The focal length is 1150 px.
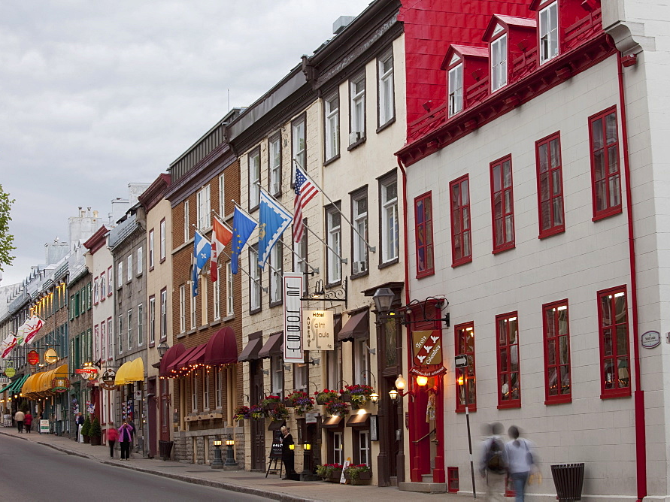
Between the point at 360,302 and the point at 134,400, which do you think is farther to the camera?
the point at 134,400

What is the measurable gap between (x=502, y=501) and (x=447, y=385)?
6.78 meters

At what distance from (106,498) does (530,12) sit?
15.4m

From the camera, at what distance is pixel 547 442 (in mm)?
20754

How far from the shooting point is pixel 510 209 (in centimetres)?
2245

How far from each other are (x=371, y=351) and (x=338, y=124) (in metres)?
6.53

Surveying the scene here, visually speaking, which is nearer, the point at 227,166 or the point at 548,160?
the point at 548,160

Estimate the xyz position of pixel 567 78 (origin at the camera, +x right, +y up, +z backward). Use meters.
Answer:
(4.13, 3.06, -20.38)

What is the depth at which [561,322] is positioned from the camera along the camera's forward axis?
67.2 ft

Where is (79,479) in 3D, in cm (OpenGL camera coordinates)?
(-699, -624, -3127)

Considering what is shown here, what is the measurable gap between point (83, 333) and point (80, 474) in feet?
110

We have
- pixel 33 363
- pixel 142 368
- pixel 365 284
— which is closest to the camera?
pixel 365 284

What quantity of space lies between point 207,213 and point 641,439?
88.6 ft

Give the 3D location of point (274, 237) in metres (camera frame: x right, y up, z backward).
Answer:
(-1.55, 0.34, -29.52)

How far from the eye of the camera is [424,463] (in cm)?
2572

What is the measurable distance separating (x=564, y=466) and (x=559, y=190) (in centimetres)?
490

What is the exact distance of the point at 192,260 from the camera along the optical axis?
4330cm

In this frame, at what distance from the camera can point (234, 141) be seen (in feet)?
128

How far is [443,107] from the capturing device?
25.7 metres

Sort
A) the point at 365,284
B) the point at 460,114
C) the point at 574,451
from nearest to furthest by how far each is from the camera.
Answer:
the point at 574,451
the point at 460,114
the point at 365,284

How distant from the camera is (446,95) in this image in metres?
26.7

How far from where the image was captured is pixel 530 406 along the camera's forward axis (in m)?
21.4

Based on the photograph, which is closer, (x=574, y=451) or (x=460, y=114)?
(x=574, y=451)
